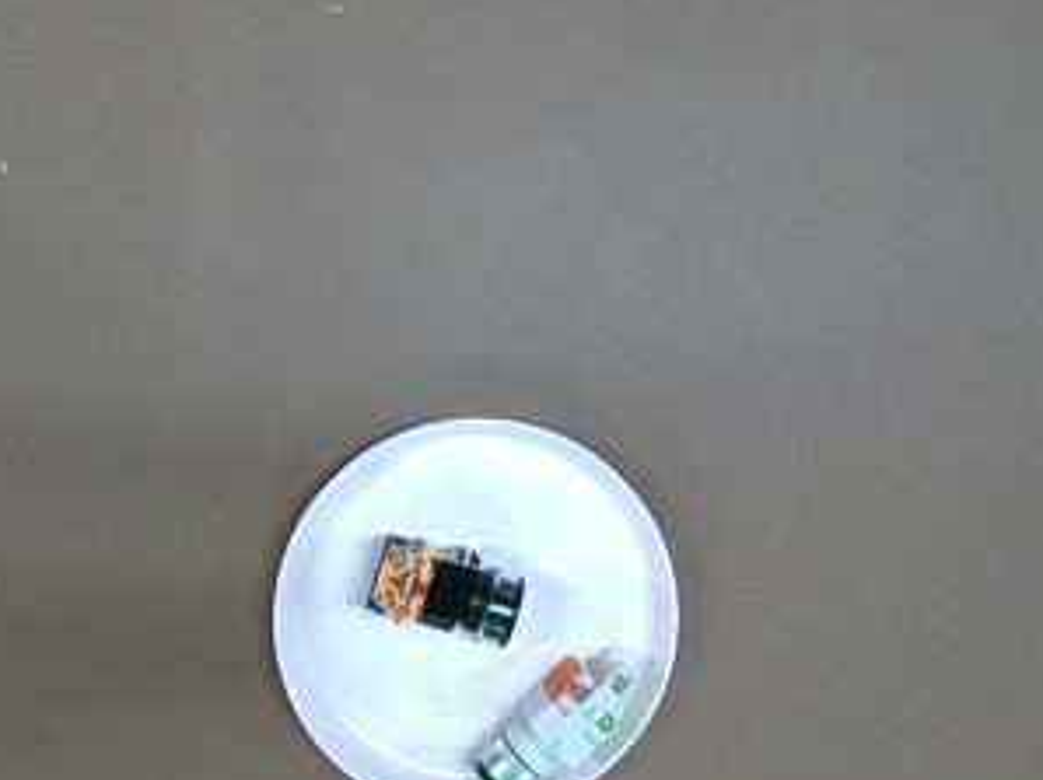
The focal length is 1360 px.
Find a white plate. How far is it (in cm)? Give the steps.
Position in the image: (400, 704)
Edge pixels: (274, 619), (677, 619)
Size in pixels = 677 − 274 = 403 px
Real size ≈ 18.5 cm
Depth = focal length × real size / size in pixels = 1360 × 18.5 / 403 = 62.4 cm
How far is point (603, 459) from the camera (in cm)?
63.3
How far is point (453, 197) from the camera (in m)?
0.626
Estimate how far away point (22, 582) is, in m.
0.626
